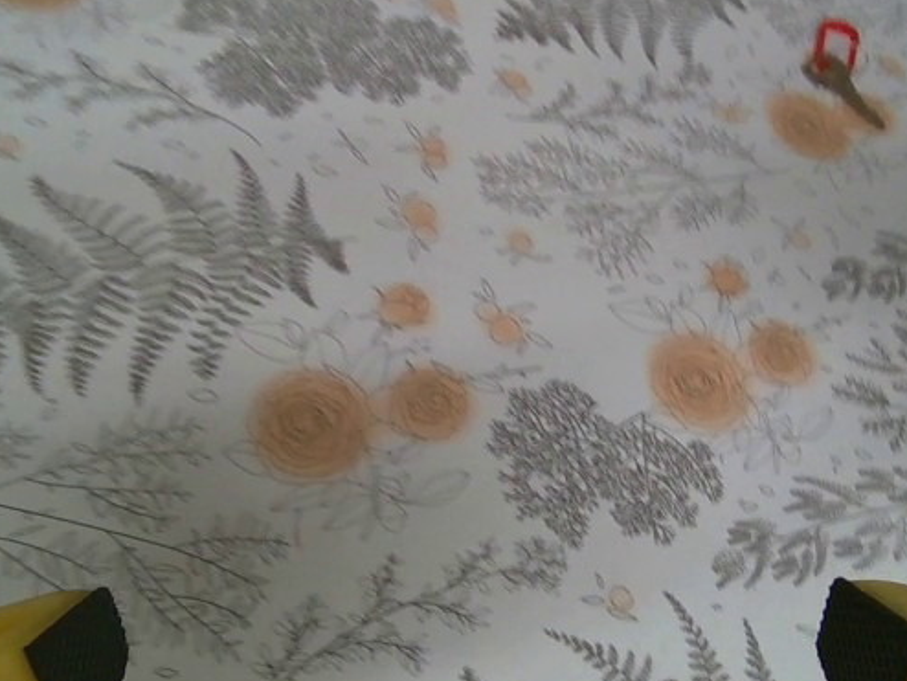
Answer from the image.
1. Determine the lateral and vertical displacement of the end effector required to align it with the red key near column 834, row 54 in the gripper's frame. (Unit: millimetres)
right by 205 mm / up by 52 mm
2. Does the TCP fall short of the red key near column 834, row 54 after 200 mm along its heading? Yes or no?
yes
